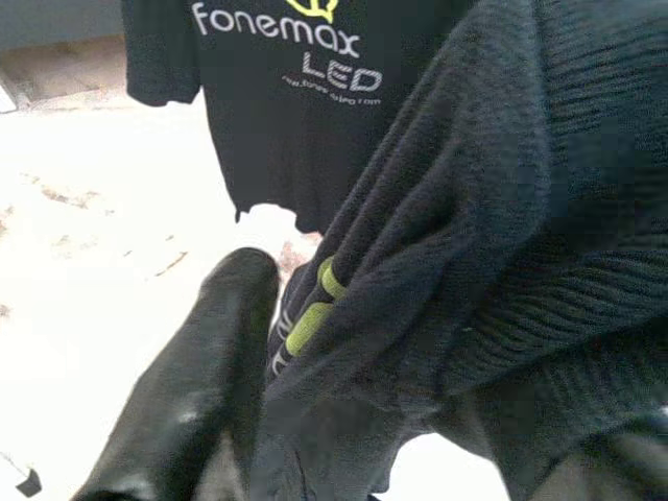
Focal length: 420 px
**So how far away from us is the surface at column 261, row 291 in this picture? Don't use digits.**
eight centimetres

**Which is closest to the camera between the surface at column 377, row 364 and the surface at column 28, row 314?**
the surface at column 377, row 364

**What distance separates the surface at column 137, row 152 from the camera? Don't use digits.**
one hundred one centimetres

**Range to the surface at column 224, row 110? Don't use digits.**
fifty-six centimetres

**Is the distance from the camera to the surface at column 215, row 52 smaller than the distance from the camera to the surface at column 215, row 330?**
no

